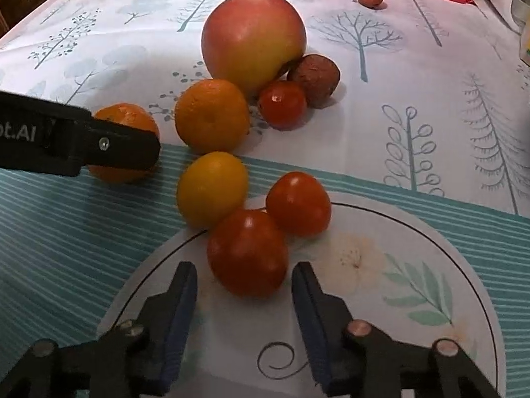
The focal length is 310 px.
Ignoring perspective, the bigger of the red tomato at pixel (247, 248) and the red apple is the red apple.
For the red apple versus the red tomato at pixel (247, 248) in the camera frame, the vertical direction is up.
